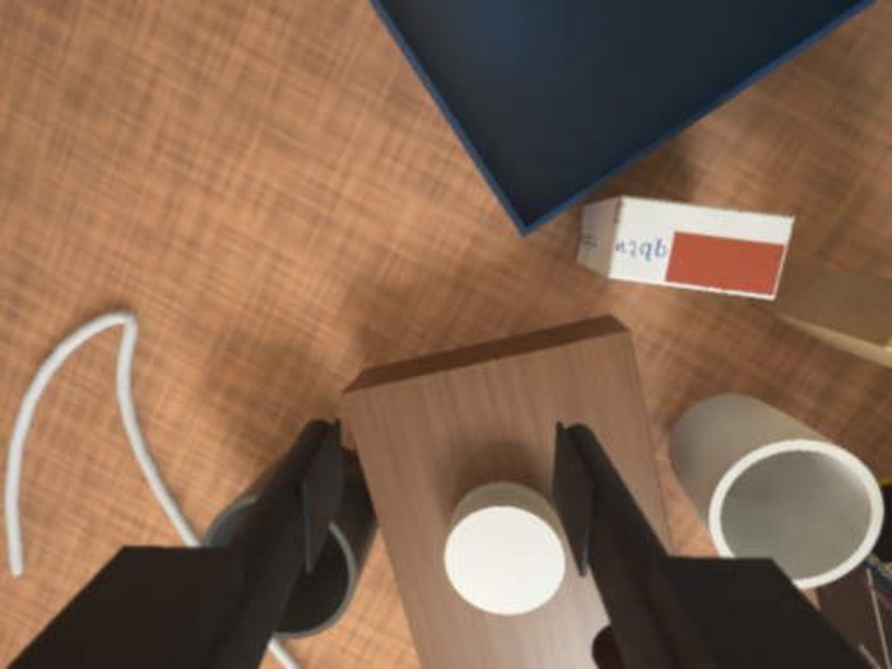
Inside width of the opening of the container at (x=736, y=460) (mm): 51
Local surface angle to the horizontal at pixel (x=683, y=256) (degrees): 0
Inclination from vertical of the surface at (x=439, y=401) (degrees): 90
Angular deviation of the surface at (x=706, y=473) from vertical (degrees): 1
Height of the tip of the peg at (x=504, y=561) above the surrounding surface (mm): 21
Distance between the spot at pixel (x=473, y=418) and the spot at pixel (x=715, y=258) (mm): 111
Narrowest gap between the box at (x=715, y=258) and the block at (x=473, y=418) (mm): 22
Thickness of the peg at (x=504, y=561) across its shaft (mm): 47
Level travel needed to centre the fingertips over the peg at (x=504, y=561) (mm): 65
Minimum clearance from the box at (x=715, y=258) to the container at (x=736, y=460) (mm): 57
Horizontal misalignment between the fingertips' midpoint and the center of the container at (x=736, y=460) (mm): 126
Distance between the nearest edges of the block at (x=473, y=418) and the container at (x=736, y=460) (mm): 11
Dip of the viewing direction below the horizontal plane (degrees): 77
